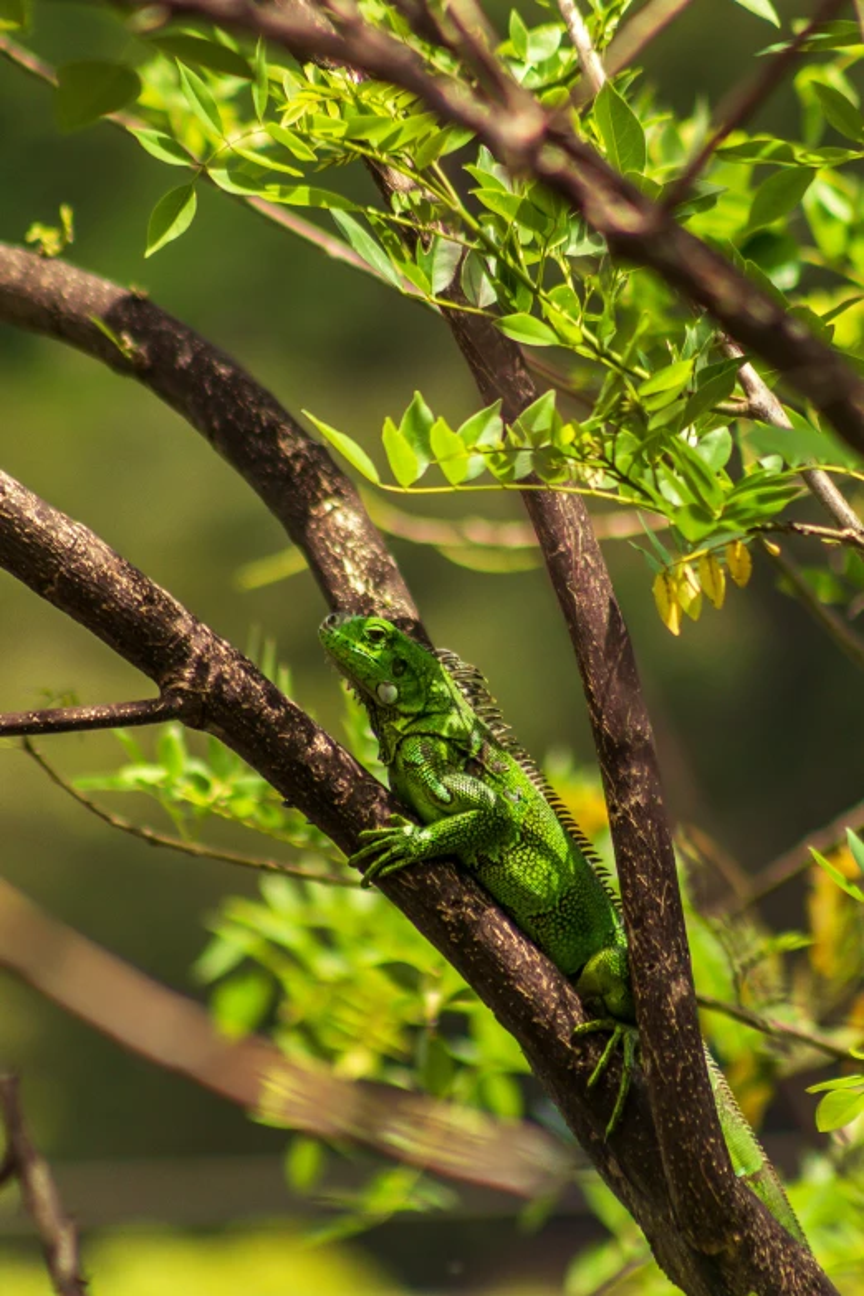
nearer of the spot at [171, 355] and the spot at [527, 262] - the spot at [527, 262]
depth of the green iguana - 1056 millimetres
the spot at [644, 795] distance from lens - 829 millimetres
